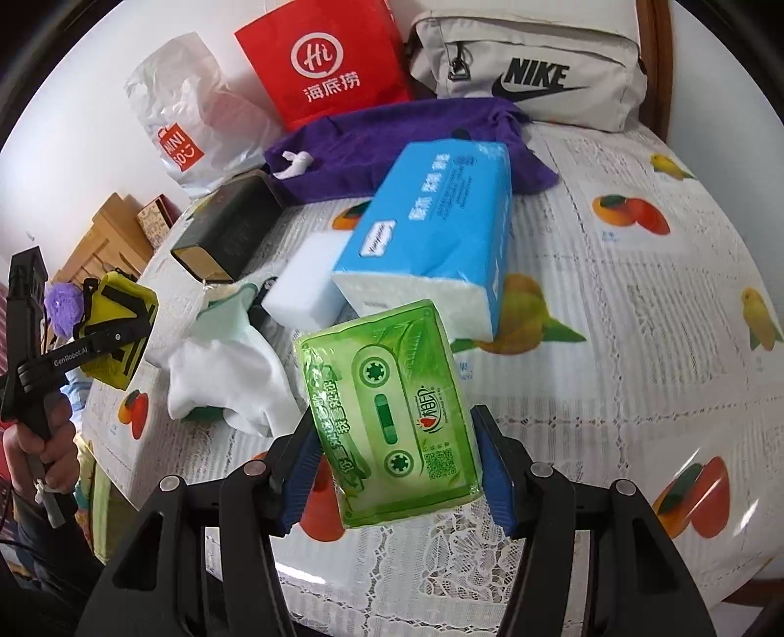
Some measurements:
- Sorting items by how far they are from the camera, closest first, does the blue tissue pack seen at (431, 235) come after the green tissue pack seen at (387, 405)?
(1) no
(2) yes
- (2) yes
- Relative to the green tissue pack seen at (387, 405), does the blue tissue pack seen at (431, 235) belong to the background or the foreground of the shot?
(1) the foreground
(2) the background
- (2) the background
